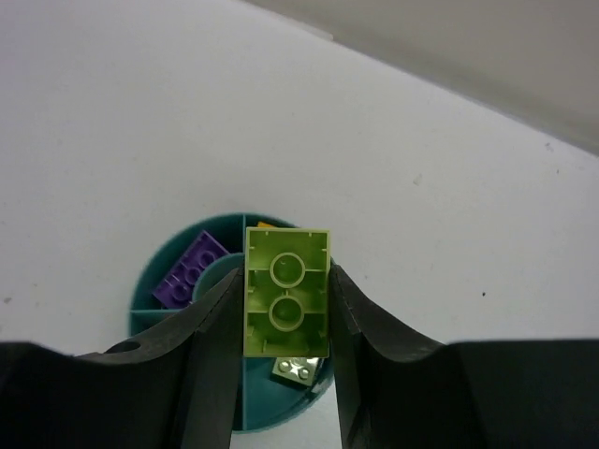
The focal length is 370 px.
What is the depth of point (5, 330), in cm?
30.7
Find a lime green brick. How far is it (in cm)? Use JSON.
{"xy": [287, 261], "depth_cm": 13.7}
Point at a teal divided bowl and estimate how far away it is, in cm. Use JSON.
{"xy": [269, 402], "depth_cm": 24.4}
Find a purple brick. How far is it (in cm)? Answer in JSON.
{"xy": [173, 292], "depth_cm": 26.9}
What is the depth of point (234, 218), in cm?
27.8
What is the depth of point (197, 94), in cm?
46.2
